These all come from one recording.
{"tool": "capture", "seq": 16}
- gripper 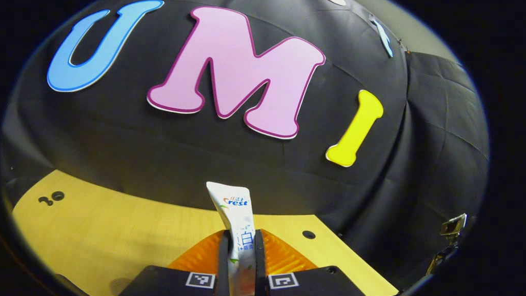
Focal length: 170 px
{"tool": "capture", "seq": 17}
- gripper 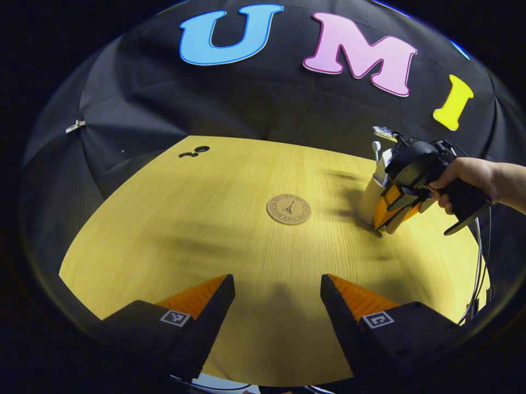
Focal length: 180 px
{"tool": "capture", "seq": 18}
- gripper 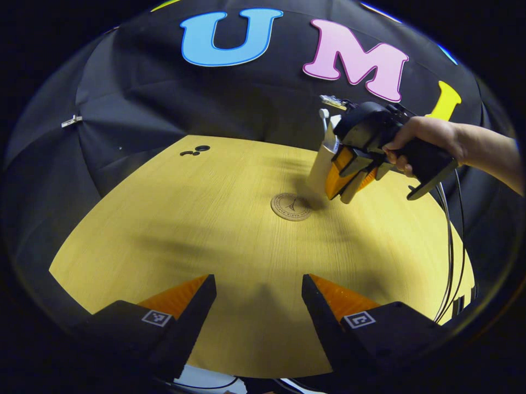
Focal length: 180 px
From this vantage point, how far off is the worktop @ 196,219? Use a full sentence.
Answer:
In camera coordinates, the worktop @ 196,219 has a depth of 301 millimeters.
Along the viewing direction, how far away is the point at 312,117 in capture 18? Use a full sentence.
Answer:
In camera coordinates, the point at 312,117 in capture 18 has a depth of 517 millimeters.
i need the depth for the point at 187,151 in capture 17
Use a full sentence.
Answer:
Looking through the camera, the point at 187,151 in capture 17 is about 516 millimeters away.
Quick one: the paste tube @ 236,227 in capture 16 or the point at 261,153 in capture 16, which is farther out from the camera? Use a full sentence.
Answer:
Of the point at 261,153 in capture 16 and the paste tube @ 236,227 in capture 16, the one with the larger depth is the point at 261,153 in capture 16.
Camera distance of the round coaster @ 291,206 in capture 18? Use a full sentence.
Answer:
The camera sees the round coaster @ 291,206 in capture 18 at a depth of 364 millimeters.
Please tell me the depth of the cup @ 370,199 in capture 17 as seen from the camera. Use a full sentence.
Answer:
Relative to the camera, the cup @ 370,199 in capture 17 sits at a depth of 301 millimeters.
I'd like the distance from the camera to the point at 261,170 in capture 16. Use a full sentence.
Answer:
The depth of the point at 261,170 in capture 16 is 437 millimeters.
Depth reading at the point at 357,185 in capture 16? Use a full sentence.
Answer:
The distance from the camera to the point at 357,185 in capture 16 comes out to 652 millimeters.
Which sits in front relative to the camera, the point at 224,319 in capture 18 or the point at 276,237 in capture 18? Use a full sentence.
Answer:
Measured from the camera, the closer of the point at 224,319 in capture 18 and the point at 276,237 in capture 18 is the point at 224,319 in capture 18.
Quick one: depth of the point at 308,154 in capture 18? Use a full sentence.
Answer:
The depth at the point at 308,154 in capture 18 is 606 millimeters.
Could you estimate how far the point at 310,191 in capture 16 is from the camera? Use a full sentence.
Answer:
The depth of the point at 310,191 in capture 16 is 546 millimeters.
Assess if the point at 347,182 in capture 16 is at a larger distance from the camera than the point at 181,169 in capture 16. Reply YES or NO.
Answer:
YES
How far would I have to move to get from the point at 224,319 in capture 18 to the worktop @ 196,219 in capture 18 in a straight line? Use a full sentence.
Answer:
Measured point to point, the point at 224,319 in capture 18 and the worktop @ 196,219 in capture 18 are 200 millimeters apart.
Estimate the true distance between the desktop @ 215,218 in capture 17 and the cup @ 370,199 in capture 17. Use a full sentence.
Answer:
The distance separating the desktop @ 215,218 in capture 17 and the cup @ 370,199 in capture 17 is roughly 301 millimeters.
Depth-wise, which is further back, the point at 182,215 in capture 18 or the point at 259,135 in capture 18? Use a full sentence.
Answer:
Between the point at 182,215 in capture 18 and the point at 259,135 in capture 18, the one lying at greater depth is the point at 259,135 in capture 18.
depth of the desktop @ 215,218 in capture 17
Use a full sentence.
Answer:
The distance from the camera to the desktop @ 215,218 in capture 17 is 307 millimeters.
